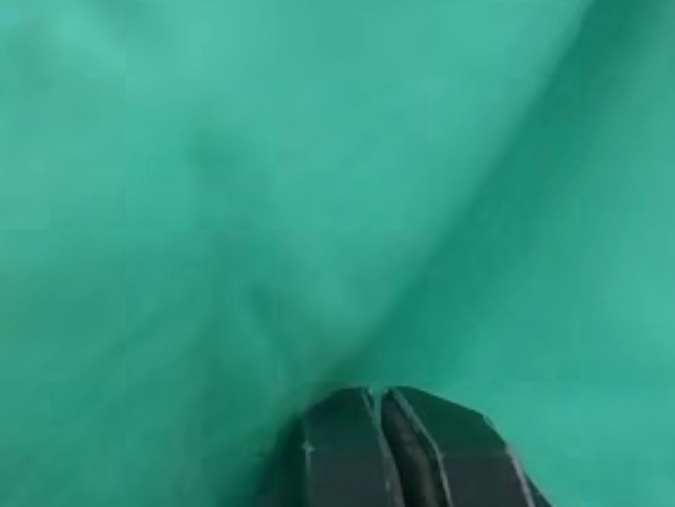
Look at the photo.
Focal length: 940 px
pixel (211,363)-pixel (88,8) closer to camera ... pixel (211,363)
range to pixel (316,110) (mm) ... 95
d(pixel (88,8), pixel (211,363)) (mm) ... 44
pixel (301,207) distance to camera (mm) ... 90
viewer distance to pixel (221,195) (mm) ... 87
distance from camera to pixel (266,122) (mm) ... 93
